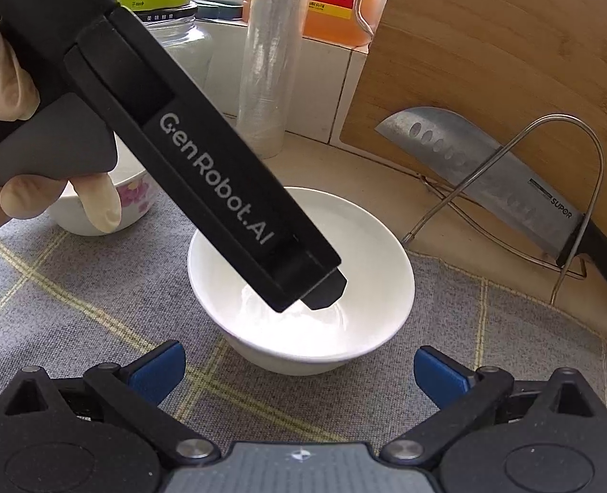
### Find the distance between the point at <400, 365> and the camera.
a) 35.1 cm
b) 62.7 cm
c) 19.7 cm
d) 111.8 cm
c)

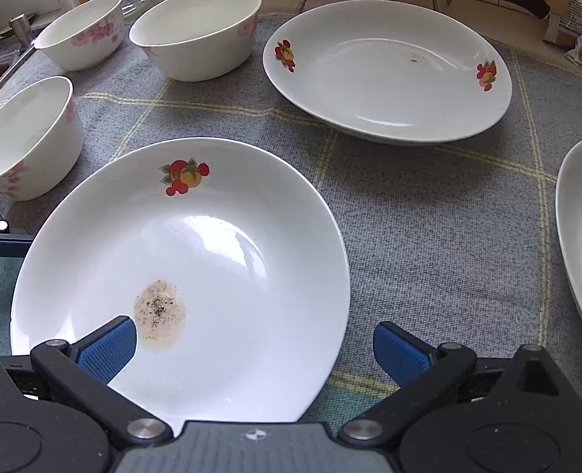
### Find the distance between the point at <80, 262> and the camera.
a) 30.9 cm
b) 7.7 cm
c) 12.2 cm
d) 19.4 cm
d)

